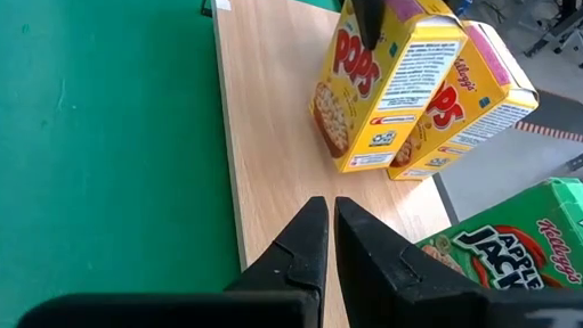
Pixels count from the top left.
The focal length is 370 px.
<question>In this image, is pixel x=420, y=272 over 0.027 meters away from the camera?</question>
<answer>Yes.</answer>
